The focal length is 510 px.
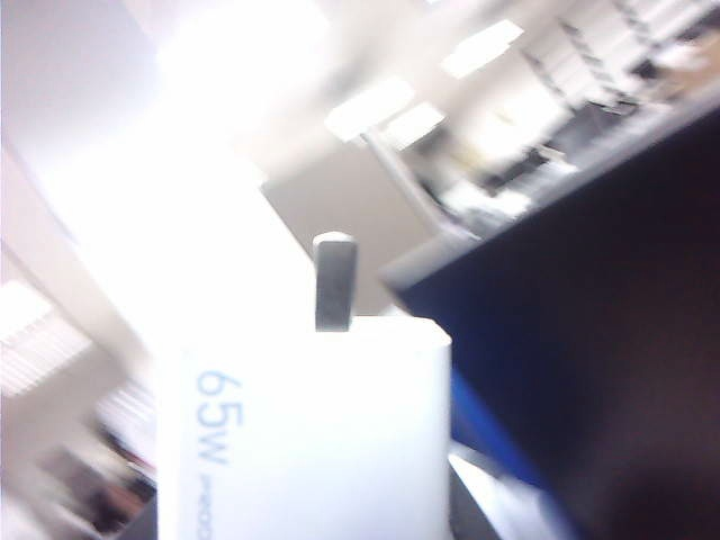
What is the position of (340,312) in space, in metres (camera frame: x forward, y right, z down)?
(0.088, -0.004, 0.008)

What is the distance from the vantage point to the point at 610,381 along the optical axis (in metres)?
0.381

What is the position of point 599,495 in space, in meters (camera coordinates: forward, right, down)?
(0.447, 0.202, 0.198)

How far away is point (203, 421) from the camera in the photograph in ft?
0.251

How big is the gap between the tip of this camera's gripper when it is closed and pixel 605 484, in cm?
42.6

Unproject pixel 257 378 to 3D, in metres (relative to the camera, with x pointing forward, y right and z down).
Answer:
(0.078, -0.017, 0.017)

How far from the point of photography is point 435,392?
0.277 feet

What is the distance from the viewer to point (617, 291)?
350mm

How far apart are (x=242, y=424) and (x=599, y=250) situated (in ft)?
1.062

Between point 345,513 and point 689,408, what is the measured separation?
354 mm

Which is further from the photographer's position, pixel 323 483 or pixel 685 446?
pixel 685 446

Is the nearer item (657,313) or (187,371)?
(187,371)

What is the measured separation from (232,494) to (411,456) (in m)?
0.028

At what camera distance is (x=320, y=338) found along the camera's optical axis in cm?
8.2

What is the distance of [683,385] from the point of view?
344mm

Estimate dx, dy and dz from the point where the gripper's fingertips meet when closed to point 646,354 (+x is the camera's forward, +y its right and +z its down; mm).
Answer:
(256, 200, 22)

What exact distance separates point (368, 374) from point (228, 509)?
0.029 meters

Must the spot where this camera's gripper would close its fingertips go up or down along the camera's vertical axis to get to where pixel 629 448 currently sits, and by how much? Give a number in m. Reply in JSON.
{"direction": "down", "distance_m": 0.102}

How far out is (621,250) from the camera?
0.337 m

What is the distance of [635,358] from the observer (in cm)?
35.9

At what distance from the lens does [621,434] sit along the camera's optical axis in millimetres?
397

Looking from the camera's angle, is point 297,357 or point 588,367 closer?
point 297,357

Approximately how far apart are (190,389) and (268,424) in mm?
13
